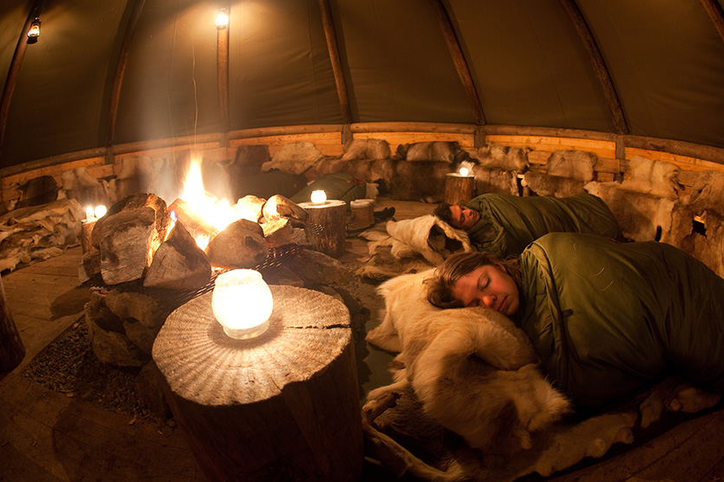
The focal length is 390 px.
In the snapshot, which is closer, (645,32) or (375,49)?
(645,32)

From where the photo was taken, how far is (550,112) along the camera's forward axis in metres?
5.11

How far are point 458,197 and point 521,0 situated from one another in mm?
2346

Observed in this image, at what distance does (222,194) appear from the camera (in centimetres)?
629

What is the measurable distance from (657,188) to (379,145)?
13.1 ft

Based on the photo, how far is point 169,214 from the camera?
2736 mm

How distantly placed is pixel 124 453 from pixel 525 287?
7.01 ft

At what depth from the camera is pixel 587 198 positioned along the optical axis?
11.8 ft

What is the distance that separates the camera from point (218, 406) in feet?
3.74

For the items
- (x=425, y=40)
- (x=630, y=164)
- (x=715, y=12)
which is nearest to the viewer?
(x=715, y=12)

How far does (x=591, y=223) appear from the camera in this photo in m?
3.37

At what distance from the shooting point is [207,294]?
5.98ft

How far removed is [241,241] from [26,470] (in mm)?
1514

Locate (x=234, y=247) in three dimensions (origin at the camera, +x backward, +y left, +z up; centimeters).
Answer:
(-257, 84, -4)

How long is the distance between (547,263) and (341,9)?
17.7 ft

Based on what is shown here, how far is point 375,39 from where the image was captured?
19.3ft

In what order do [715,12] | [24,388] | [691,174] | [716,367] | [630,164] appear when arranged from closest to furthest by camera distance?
[716,367]
[24,388]
[715,12]
[691,174]
[630,164]

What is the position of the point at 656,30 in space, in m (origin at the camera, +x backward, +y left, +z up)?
(-3.47, -2.66, 1.90)

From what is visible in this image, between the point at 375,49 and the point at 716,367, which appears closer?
the point at 716,367

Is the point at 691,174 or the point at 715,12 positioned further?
the point at 691,174

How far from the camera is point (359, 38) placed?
236 inches

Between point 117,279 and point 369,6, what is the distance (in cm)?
508

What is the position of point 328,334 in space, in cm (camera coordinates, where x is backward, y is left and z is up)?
(-143, 12, -35)
